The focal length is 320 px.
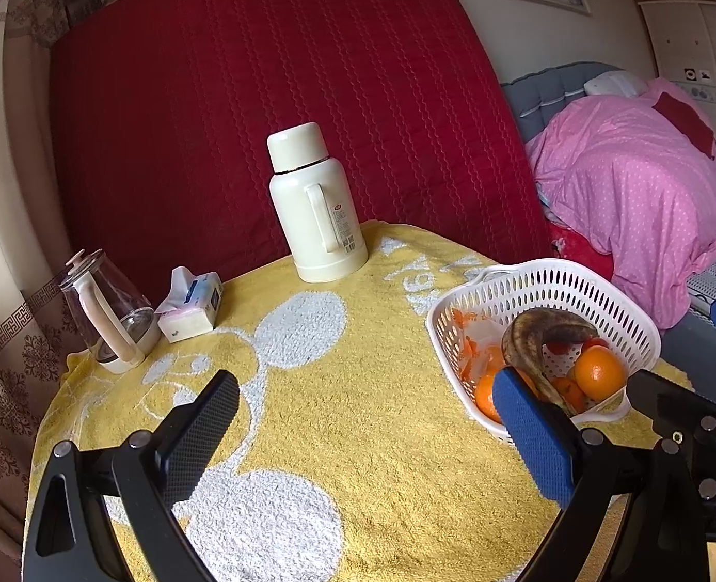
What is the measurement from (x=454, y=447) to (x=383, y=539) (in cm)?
9.0

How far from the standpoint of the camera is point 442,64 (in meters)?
0.927

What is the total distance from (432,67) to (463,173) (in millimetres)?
423

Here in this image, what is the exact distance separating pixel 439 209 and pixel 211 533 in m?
1.044

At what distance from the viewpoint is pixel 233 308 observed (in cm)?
50.7

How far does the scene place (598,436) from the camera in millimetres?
63

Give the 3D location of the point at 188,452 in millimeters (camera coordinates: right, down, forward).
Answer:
(-49, 47, 73)

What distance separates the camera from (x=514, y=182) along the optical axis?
1.051m

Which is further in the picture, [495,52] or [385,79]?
[495,52]

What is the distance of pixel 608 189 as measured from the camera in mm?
793

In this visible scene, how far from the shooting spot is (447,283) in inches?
15.92

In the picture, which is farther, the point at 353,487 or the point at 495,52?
the point at 495,52

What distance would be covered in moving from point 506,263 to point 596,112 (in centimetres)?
85.9

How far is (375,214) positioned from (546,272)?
77.9cm

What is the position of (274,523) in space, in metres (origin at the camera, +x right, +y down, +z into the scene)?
(-0.066, 0.183, 0.194)

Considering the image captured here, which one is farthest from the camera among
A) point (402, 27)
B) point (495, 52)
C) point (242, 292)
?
point (495, 52)

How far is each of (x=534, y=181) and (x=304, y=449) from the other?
125.7cm

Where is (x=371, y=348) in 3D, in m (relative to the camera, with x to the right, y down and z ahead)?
(0.015, 0.063, 0.347)

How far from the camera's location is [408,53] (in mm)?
901

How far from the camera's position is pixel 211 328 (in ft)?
1.519

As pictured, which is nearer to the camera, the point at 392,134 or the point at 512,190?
the point at 392,134

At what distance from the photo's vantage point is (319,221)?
42.8 centimetres

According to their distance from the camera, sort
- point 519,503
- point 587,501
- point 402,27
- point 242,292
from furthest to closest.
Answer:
point 402,27 > point 242,292 > point 519,503 > point 587,501
